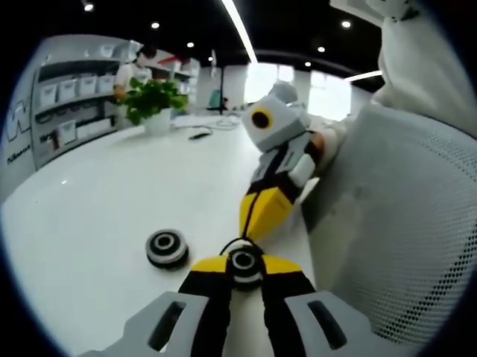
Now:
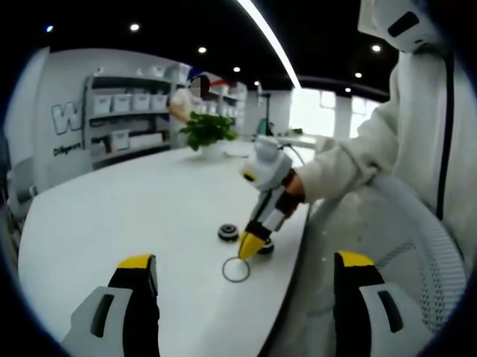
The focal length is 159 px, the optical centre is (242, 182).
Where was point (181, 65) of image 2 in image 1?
[131, 43]
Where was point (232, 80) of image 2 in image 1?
[185, 57]
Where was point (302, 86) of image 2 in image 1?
[258, 61]
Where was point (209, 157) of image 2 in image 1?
[154, 131]
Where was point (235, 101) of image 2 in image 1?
[188, 77]
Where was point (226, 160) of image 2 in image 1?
[174, 133]
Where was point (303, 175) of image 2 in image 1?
moved
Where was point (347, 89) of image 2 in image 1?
[307, 63]
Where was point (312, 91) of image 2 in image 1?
[269, 65]
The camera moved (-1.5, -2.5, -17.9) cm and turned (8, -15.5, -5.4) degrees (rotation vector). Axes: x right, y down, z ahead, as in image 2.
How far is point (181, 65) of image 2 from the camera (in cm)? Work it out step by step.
In image 1: (131, 43)
Lens distortion: too large to triangulate
Depth by eye ≈ 215.9 cm
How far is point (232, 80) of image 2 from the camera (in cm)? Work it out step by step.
In image 1: (185, 57)
Lens distortion: too large to triangulate
Depth by eye ≈ 415.6 cm
